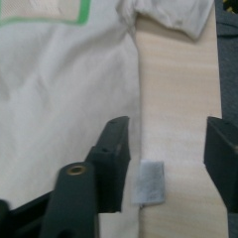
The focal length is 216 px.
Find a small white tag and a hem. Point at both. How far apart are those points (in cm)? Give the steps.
Small white tag: at (148, 182), depth ≈ 14.7 cm
Hem: at (136, 131), depth ≈ 16.1 cm
Difference in the image plane ≈ 3.5 cm
Depth difference = 16.1 − 14.7 = 1.4 cm
Straight-line distance = √(difference in the image plane² + depth difference²) = √(3.5² + 1.4²) = 3.8 cm
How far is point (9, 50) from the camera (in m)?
0.188
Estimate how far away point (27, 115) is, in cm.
16.3
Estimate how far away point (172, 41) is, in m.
0.201
